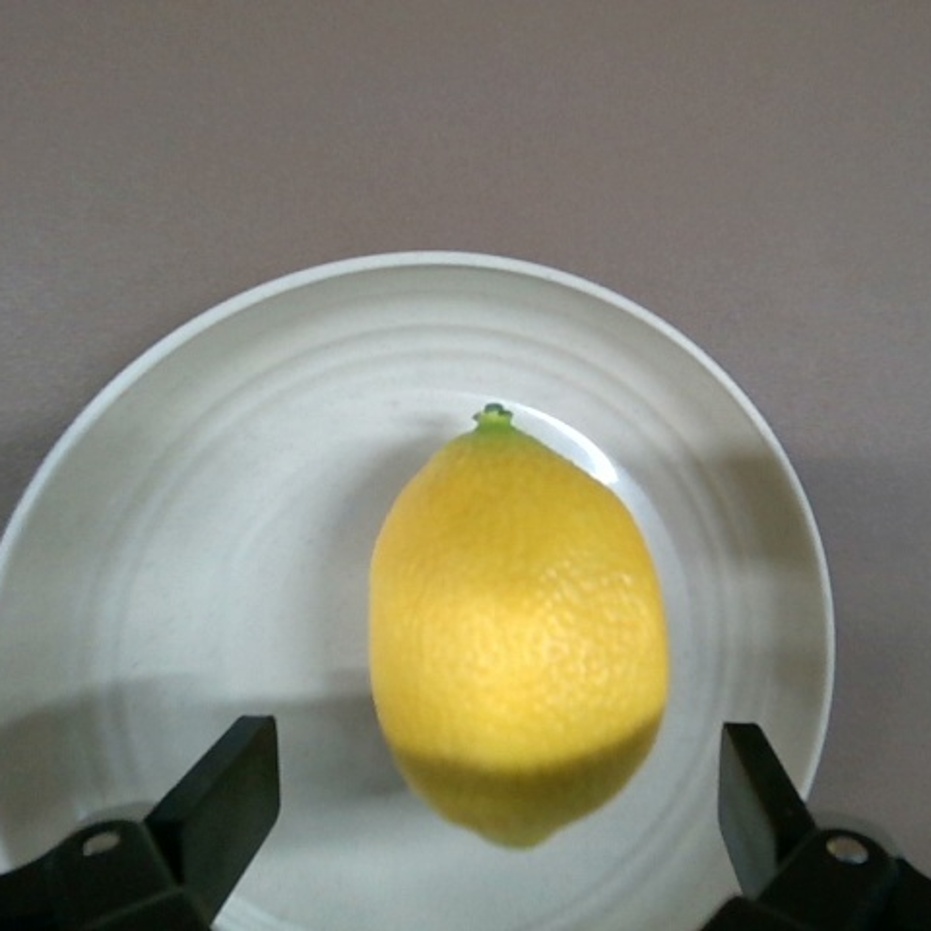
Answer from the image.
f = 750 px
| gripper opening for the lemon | 7 cm |
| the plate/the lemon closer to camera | the lemon |
